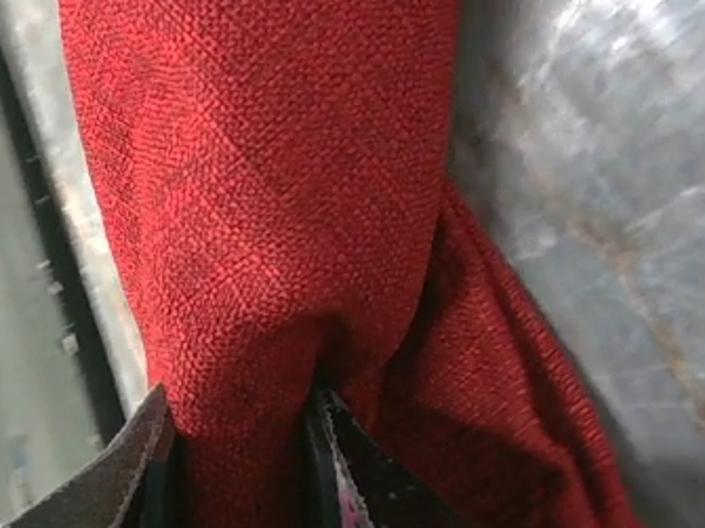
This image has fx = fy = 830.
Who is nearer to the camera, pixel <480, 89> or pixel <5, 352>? Checking pixel <480, 89> against pixel <5, 352>, the one with less depth is pixel <480, 89>.
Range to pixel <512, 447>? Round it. The z-distance from the camera to pixel <512, 447> is 5 inches.
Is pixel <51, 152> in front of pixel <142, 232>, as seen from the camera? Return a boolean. false
